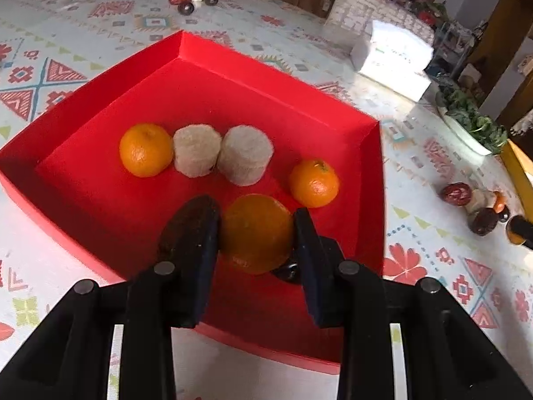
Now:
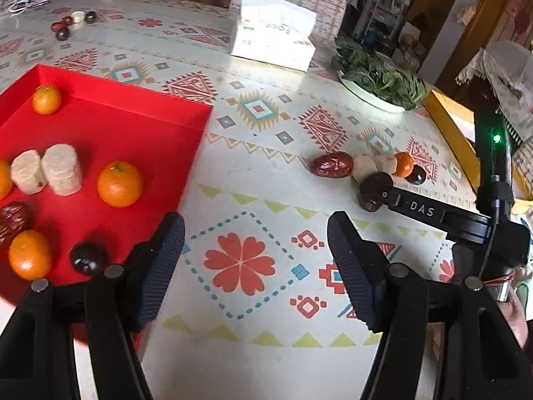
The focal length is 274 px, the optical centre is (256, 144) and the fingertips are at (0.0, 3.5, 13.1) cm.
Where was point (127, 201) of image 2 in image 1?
[325, 202]
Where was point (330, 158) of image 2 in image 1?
[457, 187]
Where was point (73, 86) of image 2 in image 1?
[227, 64]
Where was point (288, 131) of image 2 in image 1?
[418, 156]
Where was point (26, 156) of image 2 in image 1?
[196, 131]
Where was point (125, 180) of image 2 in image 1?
[329, 181]
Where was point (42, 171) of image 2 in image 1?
[224, 153]
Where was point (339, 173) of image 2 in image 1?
[461, 201]
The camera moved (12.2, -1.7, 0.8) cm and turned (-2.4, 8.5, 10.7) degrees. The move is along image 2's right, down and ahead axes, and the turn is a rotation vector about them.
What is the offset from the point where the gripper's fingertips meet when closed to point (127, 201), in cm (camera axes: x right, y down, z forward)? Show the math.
Match in image 1: (325, 202)
Lens distortion: too large to triangulate
Depth ≈ 18.4 cm
Right of the camera ≈ -9.6 cm
Down from the camera ≈ 4.2 cm
Offset = (right, down, depth) - fingertips = (-9.6, 4.2, 18.4) - (0.0, 3.5, 13.1) = (-9.6, 0.7, 5.3) cm
Is that point where the fingertips would close? no
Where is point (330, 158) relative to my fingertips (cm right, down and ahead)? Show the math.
Match in image 1: (457, 187)
Lens distortion: too large to triangulate
Depth ≈ 27.6 cm
Right of the camera ≈ 7.7 cm
Down from the camera ≈ 1.5 cm
Offset = (right, down, depth) - fingertips = (7.7, 1.5, 27.6) - (0.0, 3.5, 13.1) = (7.7, -2.0, 14.5) cm
Is that point where the fingertips would close? no
